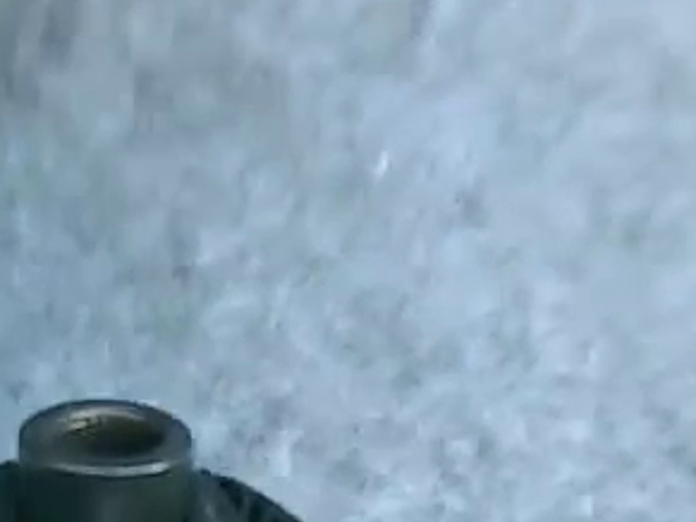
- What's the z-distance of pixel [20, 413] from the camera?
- 6.0 inches
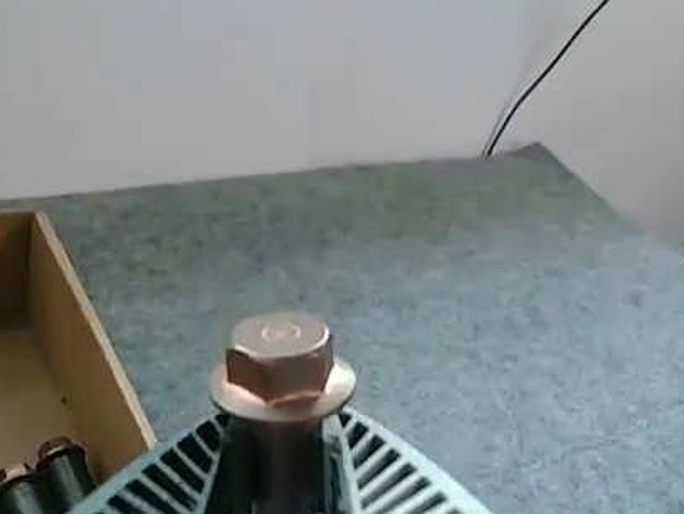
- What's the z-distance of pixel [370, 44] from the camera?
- 21.7 inches
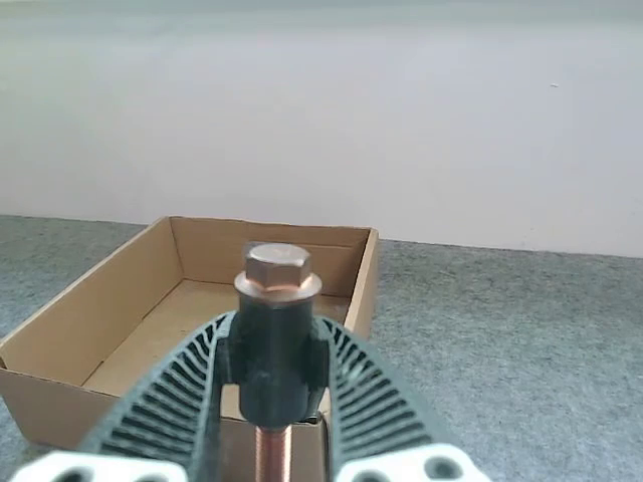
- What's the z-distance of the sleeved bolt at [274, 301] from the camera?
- 4.0 inches
